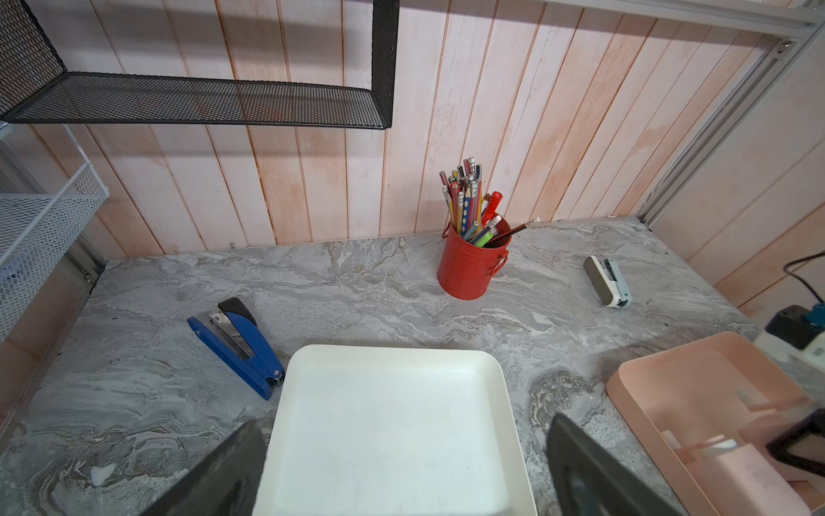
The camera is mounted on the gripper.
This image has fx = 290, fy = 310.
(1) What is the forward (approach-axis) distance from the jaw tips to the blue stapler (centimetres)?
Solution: 22.5cm
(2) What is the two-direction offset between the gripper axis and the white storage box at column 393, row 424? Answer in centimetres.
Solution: left 1.4cm, down 22.9cm
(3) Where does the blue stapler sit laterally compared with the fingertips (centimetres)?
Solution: left 21.1cm
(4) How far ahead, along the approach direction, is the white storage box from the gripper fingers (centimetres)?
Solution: 16.6cm
